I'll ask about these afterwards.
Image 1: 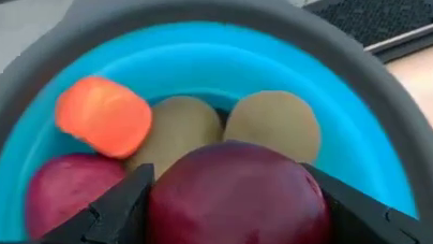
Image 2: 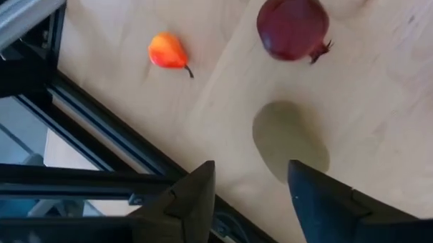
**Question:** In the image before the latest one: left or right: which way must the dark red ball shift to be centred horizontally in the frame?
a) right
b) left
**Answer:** a

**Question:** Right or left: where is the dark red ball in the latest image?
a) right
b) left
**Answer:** a

